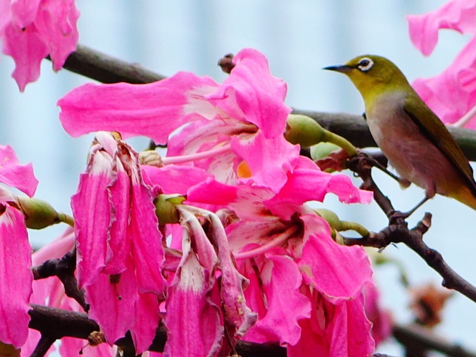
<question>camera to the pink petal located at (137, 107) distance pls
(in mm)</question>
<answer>711</answer>
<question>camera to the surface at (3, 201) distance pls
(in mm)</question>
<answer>664</answer>
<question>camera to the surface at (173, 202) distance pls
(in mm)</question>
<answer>658</answer>
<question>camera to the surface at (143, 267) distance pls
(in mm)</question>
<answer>636</answer>
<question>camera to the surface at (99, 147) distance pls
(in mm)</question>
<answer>643</answer>
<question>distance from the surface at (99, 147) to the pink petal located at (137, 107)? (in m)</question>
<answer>0.070</answer>
